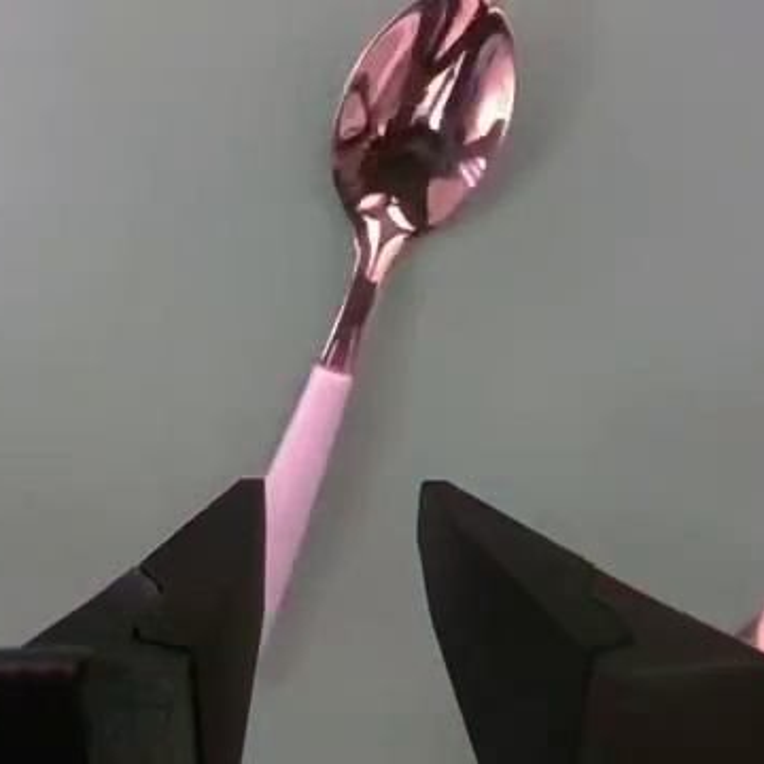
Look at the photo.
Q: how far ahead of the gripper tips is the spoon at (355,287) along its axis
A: About 3.8 centimetres.
